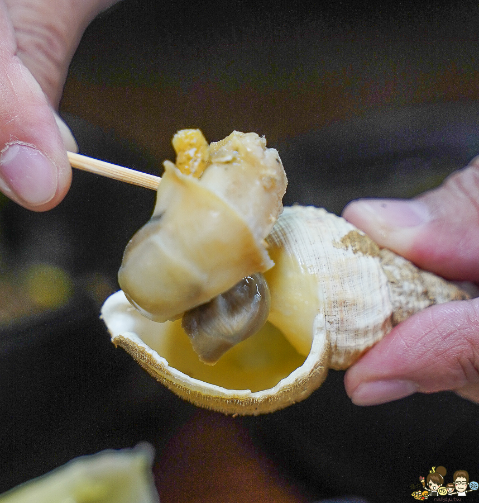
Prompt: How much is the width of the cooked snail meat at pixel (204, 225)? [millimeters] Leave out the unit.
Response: 34

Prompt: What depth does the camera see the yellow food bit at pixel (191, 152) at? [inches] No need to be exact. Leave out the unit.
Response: 6

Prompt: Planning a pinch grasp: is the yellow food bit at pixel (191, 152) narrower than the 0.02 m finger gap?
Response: Yep

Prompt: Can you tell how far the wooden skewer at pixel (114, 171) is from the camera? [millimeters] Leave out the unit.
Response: 154

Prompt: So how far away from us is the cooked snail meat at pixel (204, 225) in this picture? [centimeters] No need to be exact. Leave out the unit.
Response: 14

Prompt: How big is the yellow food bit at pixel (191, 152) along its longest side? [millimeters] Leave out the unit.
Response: 13

